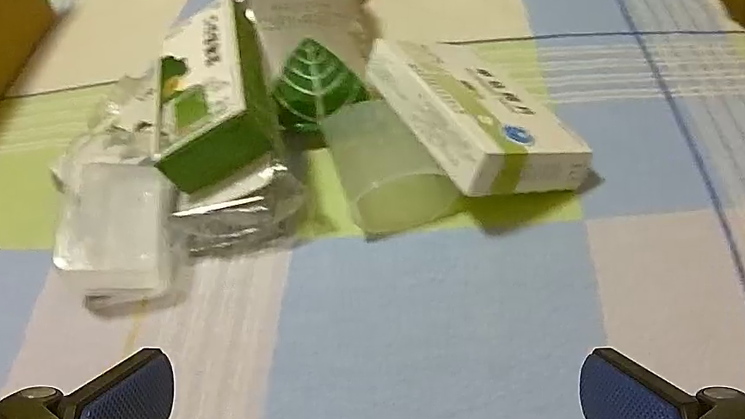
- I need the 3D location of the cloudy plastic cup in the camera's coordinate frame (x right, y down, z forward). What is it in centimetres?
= (1.1, -0.8, 30.2)
